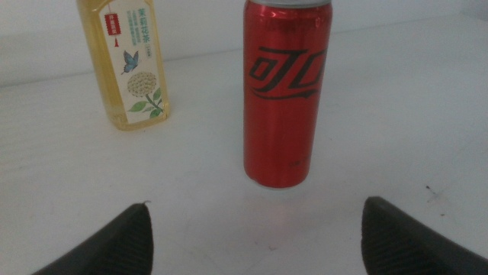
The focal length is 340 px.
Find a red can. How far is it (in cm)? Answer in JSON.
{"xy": [287, 24], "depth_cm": 19.9}
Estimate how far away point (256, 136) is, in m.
0.262
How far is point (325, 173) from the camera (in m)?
0.300
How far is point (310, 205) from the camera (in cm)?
27.0
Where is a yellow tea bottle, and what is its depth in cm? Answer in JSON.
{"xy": [117, 20], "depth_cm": 29.2}
